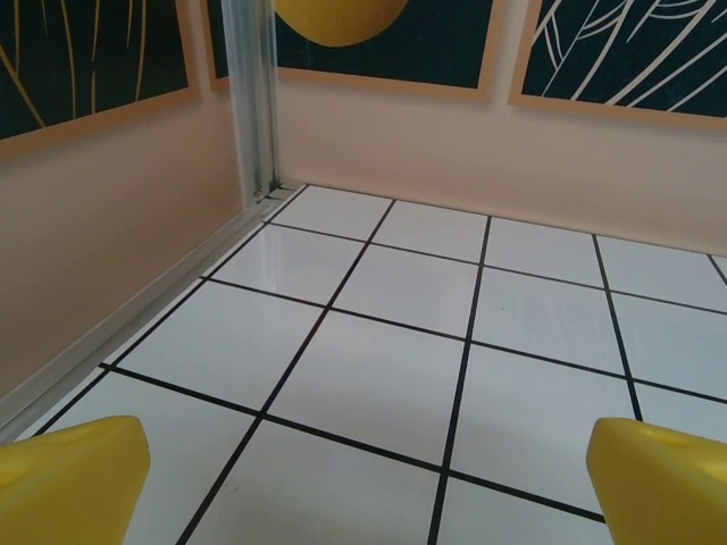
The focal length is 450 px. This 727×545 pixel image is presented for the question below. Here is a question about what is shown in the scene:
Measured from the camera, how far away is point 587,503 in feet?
0.679

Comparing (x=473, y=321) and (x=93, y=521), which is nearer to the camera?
(x=93, y=521)

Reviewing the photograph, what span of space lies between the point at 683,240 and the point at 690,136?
0.317ft

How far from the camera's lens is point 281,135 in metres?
0.526

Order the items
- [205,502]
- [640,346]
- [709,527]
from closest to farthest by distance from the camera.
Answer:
[709,527] → [205,502] → [640,346]

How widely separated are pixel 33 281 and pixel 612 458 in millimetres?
331

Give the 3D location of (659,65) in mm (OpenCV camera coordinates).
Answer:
(257, -181, 384)

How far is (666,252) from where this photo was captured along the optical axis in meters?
0.411

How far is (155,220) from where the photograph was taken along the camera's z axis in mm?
387

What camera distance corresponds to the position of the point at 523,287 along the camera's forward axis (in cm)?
35.4

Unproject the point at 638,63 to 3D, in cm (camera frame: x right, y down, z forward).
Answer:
(24.2, -18.5, 38.8)

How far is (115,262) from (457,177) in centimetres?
34.0

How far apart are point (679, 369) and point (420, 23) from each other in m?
0.363

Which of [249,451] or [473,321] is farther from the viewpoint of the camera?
[473,321]

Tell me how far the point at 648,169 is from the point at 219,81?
0.429m

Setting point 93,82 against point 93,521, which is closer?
point 93,521

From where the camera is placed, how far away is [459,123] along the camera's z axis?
1.504ft

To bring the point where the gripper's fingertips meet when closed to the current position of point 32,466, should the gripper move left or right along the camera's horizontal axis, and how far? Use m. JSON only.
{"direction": "left", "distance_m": 0.054}

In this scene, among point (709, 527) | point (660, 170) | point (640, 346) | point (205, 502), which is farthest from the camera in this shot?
point (660, 170)

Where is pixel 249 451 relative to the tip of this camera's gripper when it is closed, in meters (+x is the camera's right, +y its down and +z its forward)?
(-0.057, 0.054, 0.129)

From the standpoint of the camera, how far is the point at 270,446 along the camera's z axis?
0.741 ft

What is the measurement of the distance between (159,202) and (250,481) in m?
0.272

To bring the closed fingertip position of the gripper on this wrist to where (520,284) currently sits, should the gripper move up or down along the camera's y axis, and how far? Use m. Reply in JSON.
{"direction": "up", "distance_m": 0.027}

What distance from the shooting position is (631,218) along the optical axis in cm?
45.0

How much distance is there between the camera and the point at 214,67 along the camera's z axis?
17.35 inches

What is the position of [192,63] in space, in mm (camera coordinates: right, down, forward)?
(-156, -196, 411)

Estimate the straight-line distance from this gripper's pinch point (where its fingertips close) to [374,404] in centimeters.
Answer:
16.2
